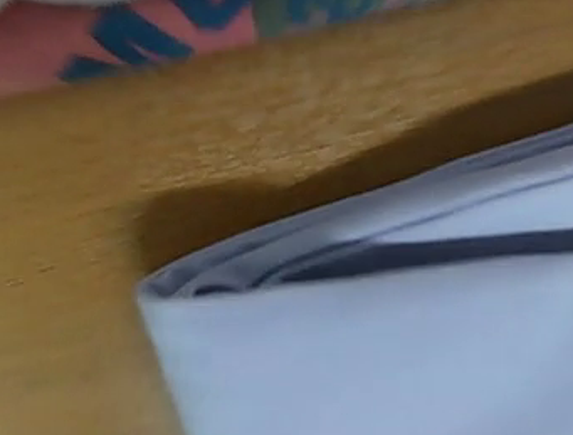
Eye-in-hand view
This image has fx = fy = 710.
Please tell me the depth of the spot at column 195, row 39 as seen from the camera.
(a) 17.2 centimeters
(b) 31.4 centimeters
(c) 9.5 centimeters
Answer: a
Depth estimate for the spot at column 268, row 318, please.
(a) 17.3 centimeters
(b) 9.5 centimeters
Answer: a
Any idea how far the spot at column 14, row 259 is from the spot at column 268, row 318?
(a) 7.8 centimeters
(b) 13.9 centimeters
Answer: a
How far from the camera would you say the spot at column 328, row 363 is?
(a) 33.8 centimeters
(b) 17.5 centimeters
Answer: b
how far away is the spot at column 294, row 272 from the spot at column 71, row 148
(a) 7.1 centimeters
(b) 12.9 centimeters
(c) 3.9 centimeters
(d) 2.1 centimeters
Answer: a
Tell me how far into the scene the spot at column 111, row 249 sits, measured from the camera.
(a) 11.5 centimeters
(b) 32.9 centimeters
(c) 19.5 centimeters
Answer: c
